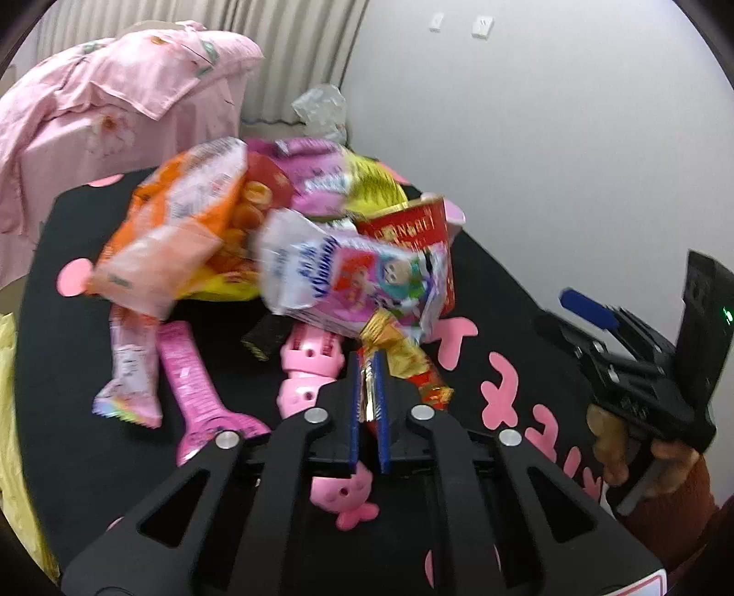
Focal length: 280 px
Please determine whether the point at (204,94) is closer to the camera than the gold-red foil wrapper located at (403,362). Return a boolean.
False
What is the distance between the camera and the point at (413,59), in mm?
Approx. 945mm
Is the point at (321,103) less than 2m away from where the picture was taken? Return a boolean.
True
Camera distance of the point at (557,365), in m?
Approx. 0.255m
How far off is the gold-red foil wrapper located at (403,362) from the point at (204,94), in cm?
Approx. 47.9cm
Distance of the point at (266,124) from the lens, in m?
Approx. 1.808m
